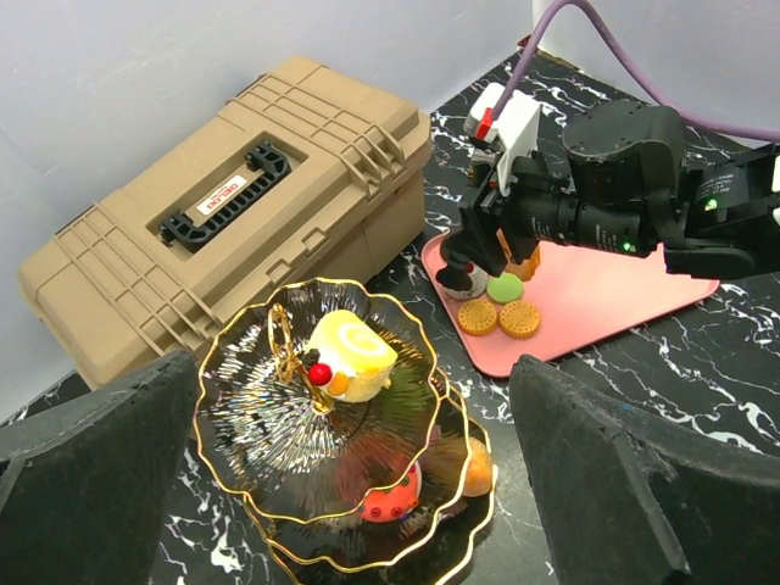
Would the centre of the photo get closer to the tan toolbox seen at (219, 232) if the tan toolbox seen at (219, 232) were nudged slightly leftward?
No.
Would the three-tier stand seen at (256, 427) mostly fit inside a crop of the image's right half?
No.
